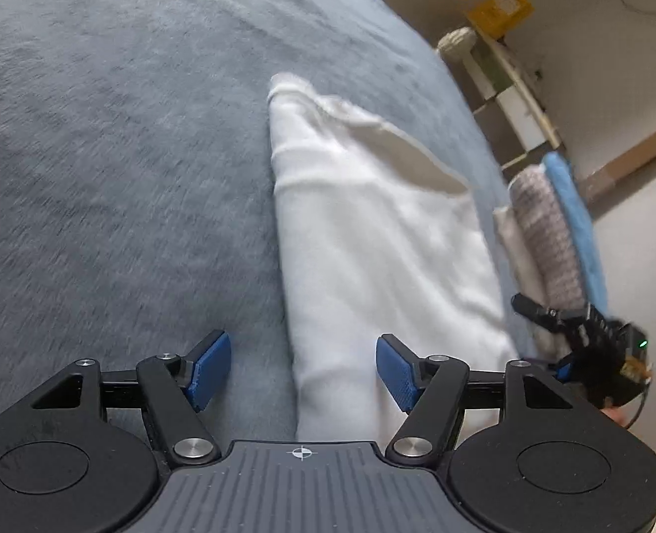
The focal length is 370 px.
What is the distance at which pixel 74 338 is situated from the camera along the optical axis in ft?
0.340

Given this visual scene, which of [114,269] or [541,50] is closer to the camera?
[114,269]

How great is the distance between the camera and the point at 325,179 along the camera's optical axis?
19.5 centimetres

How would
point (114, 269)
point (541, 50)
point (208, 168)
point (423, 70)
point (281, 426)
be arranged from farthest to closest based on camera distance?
1. point (541, 50)
2. point (423, 70)
3. point (208, 168)
4. point (281, 426)
5. point (114, 269)

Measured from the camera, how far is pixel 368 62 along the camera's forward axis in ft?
1.315

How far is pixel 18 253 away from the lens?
0.096 meters

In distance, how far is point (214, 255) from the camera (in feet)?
0.523

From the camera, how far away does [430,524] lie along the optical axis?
0.045 metres

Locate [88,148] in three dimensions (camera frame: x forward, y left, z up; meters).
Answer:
(0.129, 0.102, 0.050)

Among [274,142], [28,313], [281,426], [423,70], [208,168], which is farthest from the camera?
[423,70]

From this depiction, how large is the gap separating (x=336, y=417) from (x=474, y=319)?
153mm

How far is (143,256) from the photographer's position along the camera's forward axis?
13.5 cm

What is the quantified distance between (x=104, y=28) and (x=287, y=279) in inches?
7.10

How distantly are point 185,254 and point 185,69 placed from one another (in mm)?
121

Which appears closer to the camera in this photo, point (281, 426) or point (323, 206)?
point (281, 426)

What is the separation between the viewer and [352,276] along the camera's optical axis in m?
0.183

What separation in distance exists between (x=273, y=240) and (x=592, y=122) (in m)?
1.809

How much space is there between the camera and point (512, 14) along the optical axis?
3.795ft

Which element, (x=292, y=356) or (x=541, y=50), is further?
(x=541, y=50)

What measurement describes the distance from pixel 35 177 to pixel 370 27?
536 mm

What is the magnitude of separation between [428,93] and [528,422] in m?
0.584

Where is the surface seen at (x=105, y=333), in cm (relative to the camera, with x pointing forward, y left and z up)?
(11.3, 7.9, -2.5)

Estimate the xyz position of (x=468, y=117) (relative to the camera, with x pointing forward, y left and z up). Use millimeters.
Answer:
(691, -299, 307)
